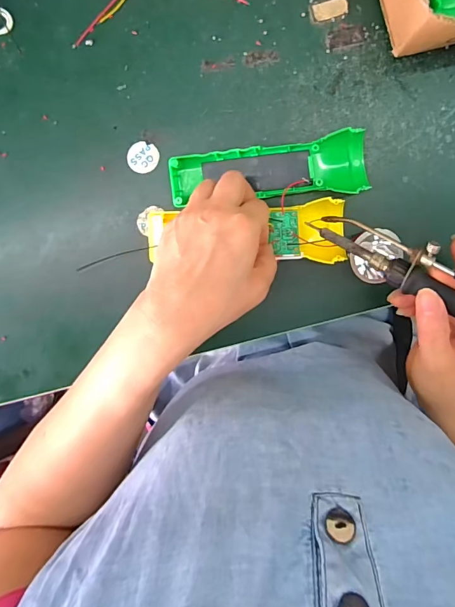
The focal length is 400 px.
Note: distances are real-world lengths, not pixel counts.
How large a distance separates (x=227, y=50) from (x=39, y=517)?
0.363 meters

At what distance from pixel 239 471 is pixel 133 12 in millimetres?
356

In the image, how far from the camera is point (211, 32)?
30.0 cm

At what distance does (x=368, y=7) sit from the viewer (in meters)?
0.281

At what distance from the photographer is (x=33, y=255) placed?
366 mm

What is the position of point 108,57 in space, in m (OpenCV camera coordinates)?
(-0.102, -0.220, 0.316)

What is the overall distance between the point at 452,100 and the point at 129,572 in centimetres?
38.0

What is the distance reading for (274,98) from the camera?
31.0 cm

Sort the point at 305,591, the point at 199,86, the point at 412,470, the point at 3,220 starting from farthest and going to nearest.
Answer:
the point at 3,220 → the point at 199,86 → the point at 412,470 → the point at 305,591

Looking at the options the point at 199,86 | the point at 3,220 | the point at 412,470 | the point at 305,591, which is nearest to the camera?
the point at 305,591

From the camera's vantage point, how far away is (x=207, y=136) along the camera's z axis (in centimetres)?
32.5

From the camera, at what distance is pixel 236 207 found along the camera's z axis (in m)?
0.254

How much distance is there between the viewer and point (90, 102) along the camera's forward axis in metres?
0.327

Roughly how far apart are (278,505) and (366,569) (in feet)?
0.151

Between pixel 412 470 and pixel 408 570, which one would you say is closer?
pixel 408 570

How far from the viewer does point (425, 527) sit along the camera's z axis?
8.68 inches

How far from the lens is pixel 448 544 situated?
215mm

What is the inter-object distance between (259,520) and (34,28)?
0.398m

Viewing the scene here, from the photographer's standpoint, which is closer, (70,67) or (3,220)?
(70,67)

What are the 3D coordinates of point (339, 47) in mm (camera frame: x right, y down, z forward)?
(96, -223, 291)

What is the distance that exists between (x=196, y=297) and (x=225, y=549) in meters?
0.119

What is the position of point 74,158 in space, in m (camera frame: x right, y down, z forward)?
(-0.131, -0.134, 0.340)

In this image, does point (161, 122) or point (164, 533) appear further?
point (161, 122)
